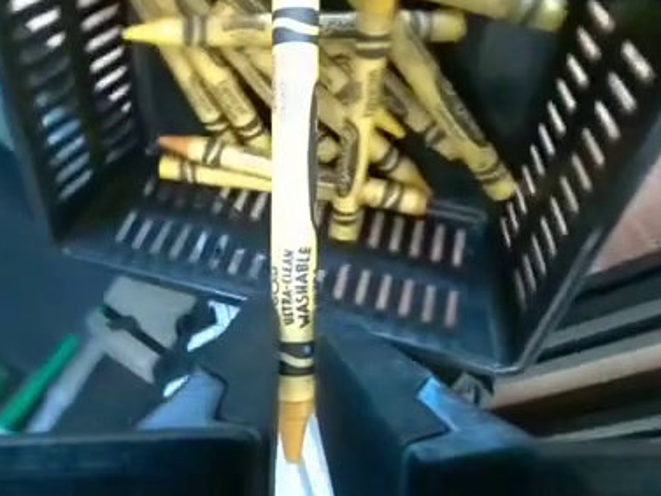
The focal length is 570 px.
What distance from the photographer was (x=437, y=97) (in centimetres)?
16.3

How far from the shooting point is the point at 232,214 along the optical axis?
19.7 cm

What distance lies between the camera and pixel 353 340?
8.9 centimetres

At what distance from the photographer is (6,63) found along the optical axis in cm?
13.8

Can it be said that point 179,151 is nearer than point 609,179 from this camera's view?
No

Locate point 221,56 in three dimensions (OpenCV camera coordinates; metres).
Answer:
(-0.034, -0.059, 0.171)

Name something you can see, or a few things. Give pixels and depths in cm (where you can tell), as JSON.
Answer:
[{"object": "upright yellow crayon", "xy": [293, 191]}, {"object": "black basket", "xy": [560, 176], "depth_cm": 15.8}]

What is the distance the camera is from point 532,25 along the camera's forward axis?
0.485 feet

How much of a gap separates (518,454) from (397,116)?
0.145m

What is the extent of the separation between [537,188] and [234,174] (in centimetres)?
9.6

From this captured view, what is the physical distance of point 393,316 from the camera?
18.0 cm

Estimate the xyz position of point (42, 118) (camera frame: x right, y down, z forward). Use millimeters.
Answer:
(-85, -38, 157)

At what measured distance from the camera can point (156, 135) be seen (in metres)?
0.200

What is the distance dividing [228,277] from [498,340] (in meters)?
0.084

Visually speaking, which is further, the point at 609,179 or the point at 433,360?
the point at 433,360

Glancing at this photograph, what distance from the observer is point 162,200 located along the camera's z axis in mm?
199

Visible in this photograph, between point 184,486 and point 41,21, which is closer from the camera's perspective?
point 184,486

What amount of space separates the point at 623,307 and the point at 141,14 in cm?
17.8
